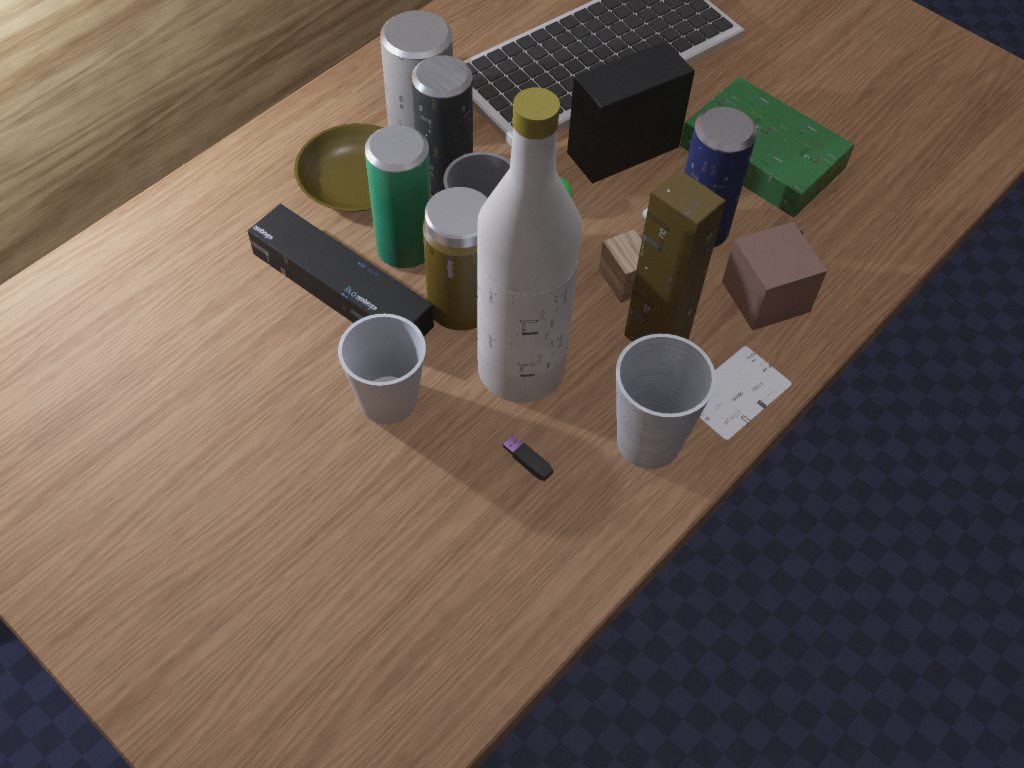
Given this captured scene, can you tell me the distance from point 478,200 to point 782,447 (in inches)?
45.62

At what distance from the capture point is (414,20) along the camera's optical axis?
1.035 m

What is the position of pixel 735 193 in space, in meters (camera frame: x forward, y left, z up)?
(0.994, -0.197, 0.168)

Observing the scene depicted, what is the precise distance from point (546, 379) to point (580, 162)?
26.9 centimetres

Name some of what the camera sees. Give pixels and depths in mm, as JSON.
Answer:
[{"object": "USB stick", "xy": [528, 458], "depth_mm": 917}]

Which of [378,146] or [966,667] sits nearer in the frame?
[378,146]

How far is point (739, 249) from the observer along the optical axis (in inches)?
38.55

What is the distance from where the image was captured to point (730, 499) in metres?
1.870

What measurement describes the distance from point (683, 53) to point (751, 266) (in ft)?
1.069

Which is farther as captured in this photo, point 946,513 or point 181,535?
point 946,513

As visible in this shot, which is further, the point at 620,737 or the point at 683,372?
the point at 620,737

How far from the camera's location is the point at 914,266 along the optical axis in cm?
104.8

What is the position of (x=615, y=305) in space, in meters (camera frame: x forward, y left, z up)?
(1.015, -0.093, 0.071)

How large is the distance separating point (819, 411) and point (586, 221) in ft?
3.393

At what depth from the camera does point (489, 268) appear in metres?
0.826

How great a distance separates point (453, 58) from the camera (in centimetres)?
99.1

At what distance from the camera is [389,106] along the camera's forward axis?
108.1cm

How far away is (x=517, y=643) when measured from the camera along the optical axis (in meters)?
0.840
